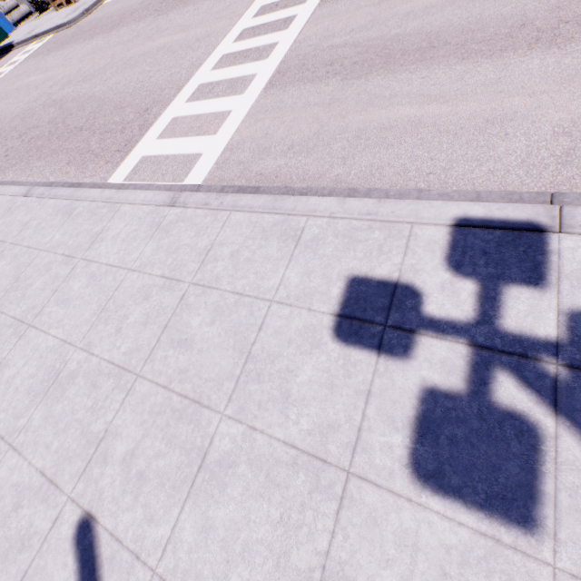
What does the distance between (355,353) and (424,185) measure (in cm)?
246

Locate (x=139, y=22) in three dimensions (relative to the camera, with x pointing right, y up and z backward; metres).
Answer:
(-7.22, 12.81, -13.87)

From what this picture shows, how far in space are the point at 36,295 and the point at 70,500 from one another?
3436 mm

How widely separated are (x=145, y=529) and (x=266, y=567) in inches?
45.1

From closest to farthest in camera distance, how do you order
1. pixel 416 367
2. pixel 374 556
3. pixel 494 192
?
pixel 374 556 → pixel 416 367 → pixel 494 192

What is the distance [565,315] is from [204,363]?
3283mm

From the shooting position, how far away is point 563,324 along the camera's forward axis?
2.29 m

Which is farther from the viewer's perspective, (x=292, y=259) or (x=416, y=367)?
(x=292, y=259)

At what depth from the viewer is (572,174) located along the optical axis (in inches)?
125

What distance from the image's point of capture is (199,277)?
3.82 meters

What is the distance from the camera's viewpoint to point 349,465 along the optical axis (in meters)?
2.28

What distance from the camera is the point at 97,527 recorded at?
2.65m

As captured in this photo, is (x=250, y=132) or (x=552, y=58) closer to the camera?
(x=552, y=58)

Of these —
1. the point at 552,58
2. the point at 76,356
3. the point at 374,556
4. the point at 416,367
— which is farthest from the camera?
the point at 552,58

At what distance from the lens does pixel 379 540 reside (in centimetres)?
201

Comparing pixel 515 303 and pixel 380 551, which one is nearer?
pixel 380 551

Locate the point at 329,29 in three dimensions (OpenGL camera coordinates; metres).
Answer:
(0.93, 6.18, -6.88)

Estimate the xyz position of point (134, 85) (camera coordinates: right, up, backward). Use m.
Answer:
(-5.04, 6.62, -9.40)

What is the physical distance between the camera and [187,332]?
3430 millimetres

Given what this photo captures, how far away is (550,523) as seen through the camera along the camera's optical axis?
1.80 m

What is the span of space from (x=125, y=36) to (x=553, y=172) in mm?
17757

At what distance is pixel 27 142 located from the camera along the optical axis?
1002 centimetres

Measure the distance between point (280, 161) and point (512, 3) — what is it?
4.93 m
